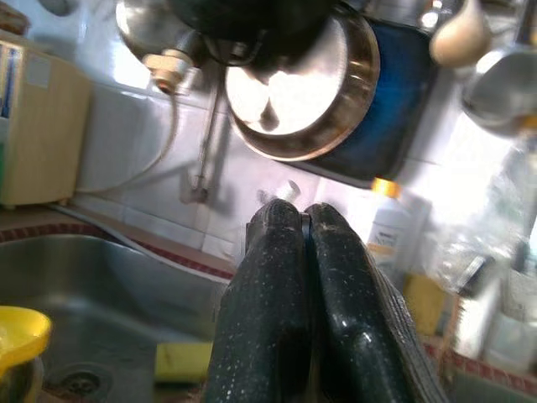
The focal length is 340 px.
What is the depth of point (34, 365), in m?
0.234
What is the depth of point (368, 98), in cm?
51.8
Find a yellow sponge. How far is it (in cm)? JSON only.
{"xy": [181, 363], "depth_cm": 53.4}
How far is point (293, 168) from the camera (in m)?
0.627
